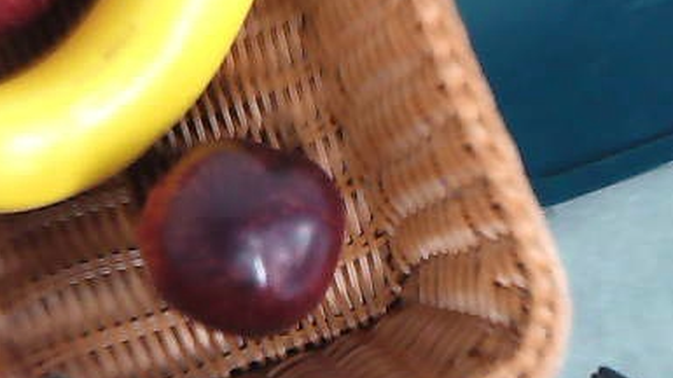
**Checking: how far is the banana from my camera right now? (in inches) No need to be exact.**
9 inches

**Set the gripper width for the plum: how wide is it? (in inches) No need to be exact.**
2 inches

**How far is the brown wicker basket from me, looking through this camera? (in inches) No need to be exact.**
10 inches

**Estimate the true distance between the brown wicker basket located at (462, 223) and the plum located at (243, 235). (in inches) No need to be exact.**
3 inches

